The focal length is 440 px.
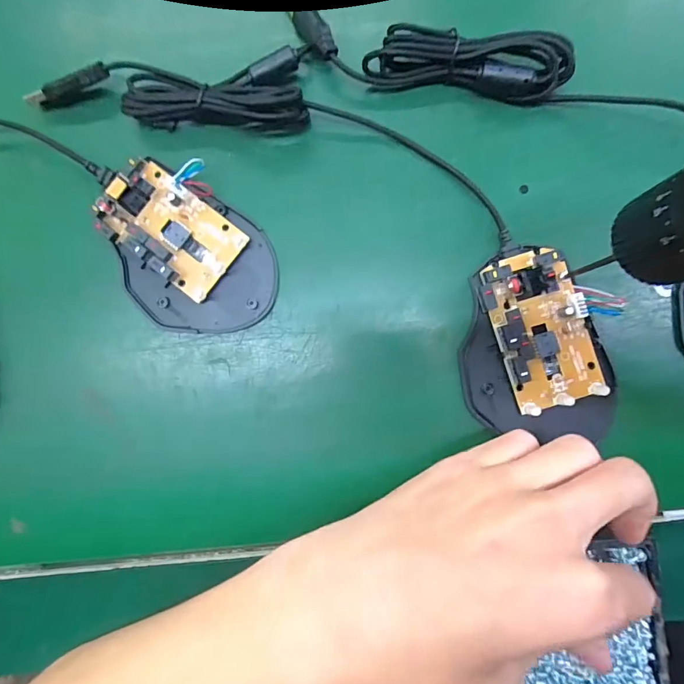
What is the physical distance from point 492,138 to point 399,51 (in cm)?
6.5

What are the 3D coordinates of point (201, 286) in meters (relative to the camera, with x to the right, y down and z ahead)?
(-0.073, -0.029, 0.228)

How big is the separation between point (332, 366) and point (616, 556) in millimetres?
166

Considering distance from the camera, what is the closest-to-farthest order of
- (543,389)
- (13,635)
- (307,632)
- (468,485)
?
(307,632), (468,485), (543,389), (13,635)

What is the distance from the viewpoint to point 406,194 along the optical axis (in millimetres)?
239

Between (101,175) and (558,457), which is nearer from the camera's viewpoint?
(558,457)

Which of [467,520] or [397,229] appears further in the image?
[397,229]

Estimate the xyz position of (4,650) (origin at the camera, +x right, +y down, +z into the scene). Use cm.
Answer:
(-20.3, 18.6, 26.2)

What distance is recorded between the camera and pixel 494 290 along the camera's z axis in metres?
0.223

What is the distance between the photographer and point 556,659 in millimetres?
208

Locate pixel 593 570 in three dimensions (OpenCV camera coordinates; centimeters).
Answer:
(8.1, 7.3, 14.0)

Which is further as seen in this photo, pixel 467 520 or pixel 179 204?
pixel 179 204

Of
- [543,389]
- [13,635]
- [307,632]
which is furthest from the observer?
[13,635]

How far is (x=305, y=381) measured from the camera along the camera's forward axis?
234mm

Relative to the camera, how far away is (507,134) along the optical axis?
0.230 m

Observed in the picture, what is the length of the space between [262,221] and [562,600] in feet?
0.684

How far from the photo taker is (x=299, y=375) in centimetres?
23.3

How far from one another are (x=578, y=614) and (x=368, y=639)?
0.218 ft

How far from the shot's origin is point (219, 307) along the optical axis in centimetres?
23.4

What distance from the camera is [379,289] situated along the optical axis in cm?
23.8

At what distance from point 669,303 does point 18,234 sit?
15.11 inches

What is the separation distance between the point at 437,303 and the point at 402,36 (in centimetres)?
13.6

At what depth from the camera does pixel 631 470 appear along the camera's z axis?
170 mm
